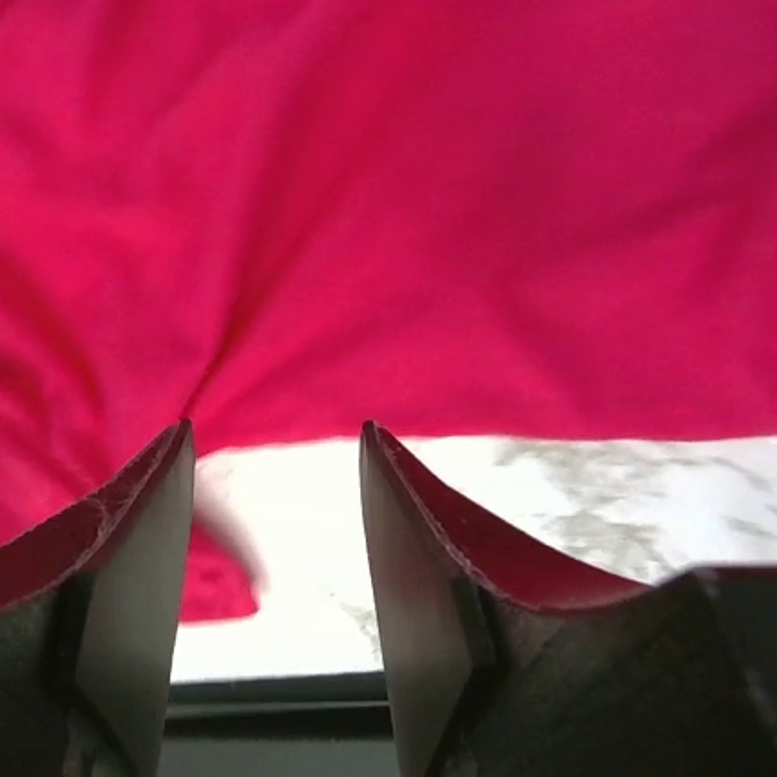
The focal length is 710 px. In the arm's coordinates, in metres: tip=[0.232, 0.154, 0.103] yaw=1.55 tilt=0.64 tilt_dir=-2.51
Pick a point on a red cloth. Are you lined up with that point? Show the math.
Red cloth: pixel (82, 178)
Spot straight below the gripper: (387, 319)
Offset right in the picture ≈ -0.110 m
Offset up in the picture ≈ 0.038 m
Picture right, in the arm's axes = (cos(yaw), sin(yaw)) = (cos(1.55), sin(1.55)) = (0.021, 1.000)
Picture up, in the arm's axes = (-sin(yaw), cos(yaw)) = (-1.000, 0.021)
Move = offset right × picture right + offset up × picture up = -0.110 × (0.021, 1.000) + 0.038 × (-1.000, 0.021) = (-0.040, -0.109) m
Goal = tip + move = (0.232, 0.154) + (-0.040, -0.109) = (0.192, 0.045) m
Distance to move = √((-0.040)² + (-0.109)²) = 0.116 m
Lined up (within 0.02 m)? 0.116 ≥ 0.02, so no
